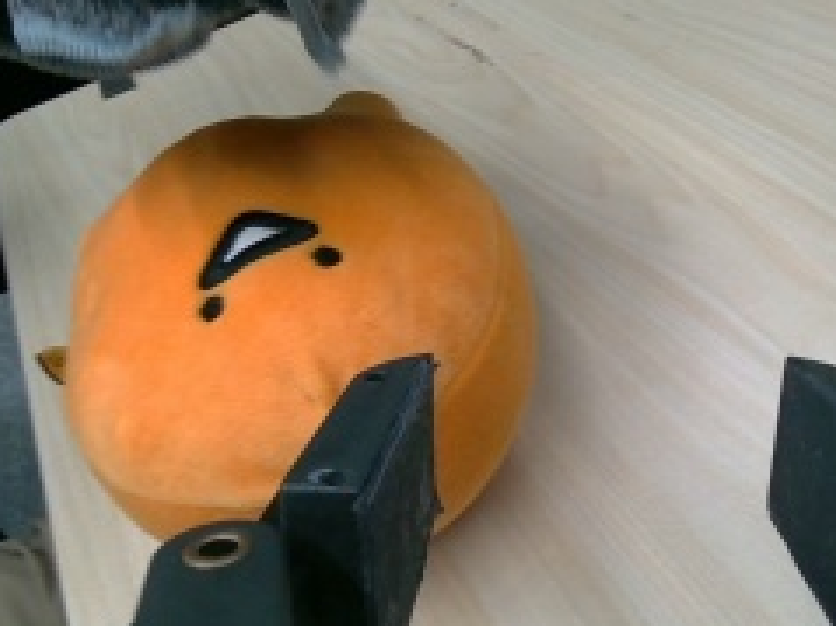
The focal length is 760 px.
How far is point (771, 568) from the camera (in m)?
0.199
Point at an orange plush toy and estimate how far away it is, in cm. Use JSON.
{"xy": [302, 257], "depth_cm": 16.3}
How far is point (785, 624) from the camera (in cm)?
18.9
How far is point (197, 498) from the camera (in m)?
0.160
